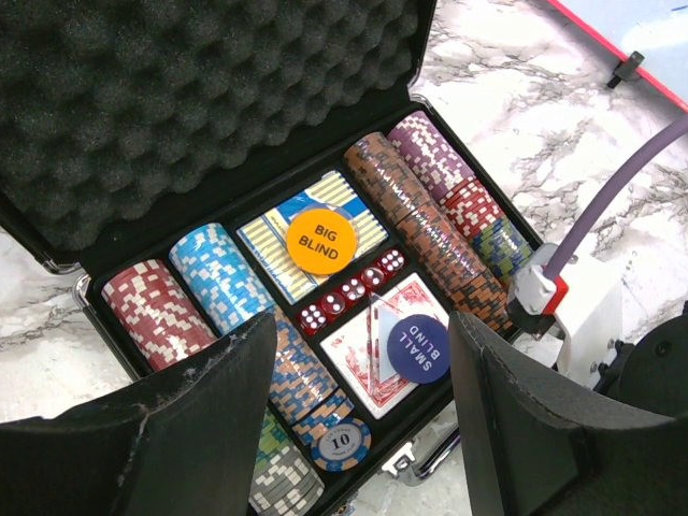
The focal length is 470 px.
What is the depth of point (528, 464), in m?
0.07
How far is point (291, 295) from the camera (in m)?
0.32
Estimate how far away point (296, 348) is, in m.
0.29
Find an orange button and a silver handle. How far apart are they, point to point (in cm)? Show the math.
Orange button: at (320, 237), depth ≈ 32.5 cm
Silver handle: at (410, 472), depth ≈ 32.5 cm
Gap in the image plane ≈ 17.6 cm
Depth gap = 32.5 − 32.5 = 0.0 cm
Total distance = √(gap in the image plane² + depth gap²) = √(17.6² + 0.0²) = 17.6 cm
